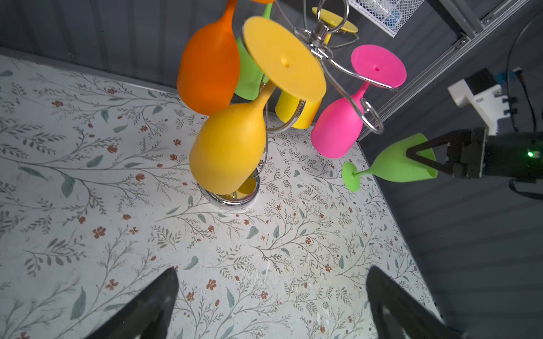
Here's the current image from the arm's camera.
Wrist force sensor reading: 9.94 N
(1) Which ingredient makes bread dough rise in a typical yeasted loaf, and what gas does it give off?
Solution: Yeast, which gives off carbon dioxide
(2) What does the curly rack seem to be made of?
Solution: Shiny metal, by the look of it
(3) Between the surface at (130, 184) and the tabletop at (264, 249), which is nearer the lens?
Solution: The surface at (130, 184).
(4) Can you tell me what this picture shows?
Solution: Colorful stemmed cups hang on a curly rack above a white surface with a leafy floral pattern, while a dark gripper on the right holds a green one.
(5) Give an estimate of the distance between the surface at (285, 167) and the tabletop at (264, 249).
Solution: 230 mm.
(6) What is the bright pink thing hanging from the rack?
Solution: It looks like a pink stemmed goblet hanging upside down.
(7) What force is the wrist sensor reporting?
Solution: 9.94 N
